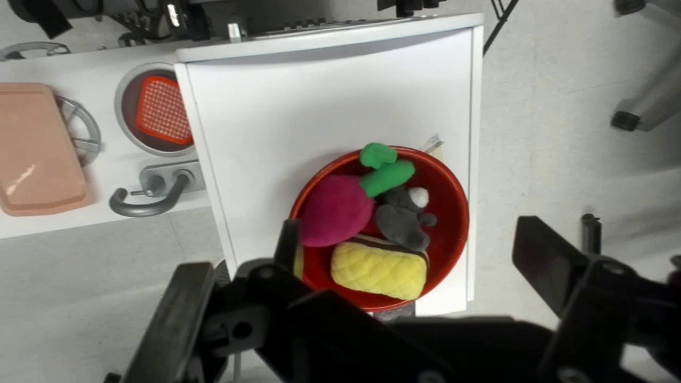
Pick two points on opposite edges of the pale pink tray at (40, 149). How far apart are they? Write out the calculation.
Physical size ≈ 22.5 cm
Edges: (46, 85), (46, 215)
Size in pixels = 215 - 85 = 130 px
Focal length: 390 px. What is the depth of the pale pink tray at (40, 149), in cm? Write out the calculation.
Distance = focal length * physical size / size in pixels = 390 * 22.5 / 130 = 67.5 cm
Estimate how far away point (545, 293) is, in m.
0.138
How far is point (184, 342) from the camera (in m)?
0.086
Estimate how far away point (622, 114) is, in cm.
131.5
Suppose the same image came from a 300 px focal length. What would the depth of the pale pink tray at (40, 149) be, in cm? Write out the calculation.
Distance = focal length * physical size / size in pixels = 300 * 22.5 / 130 = 51.9 cm
